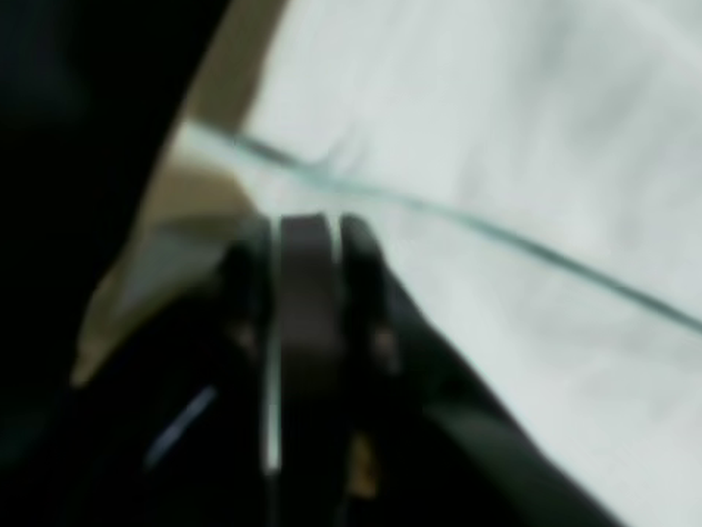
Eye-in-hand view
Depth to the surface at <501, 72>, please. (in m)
About 0.134 metres.
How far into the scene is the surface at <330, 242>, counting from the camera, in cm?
Somewhere near 10.8 centimetres.
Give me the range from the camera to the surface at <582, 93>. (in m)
About 0.139 metres.
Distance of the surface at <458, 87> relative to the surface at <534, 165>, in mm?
I get 20 millimetres.
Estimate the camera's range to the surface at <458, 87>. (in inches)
5.2 inches, roughly.
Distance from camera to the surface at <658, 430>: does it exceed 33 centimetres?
Nope.
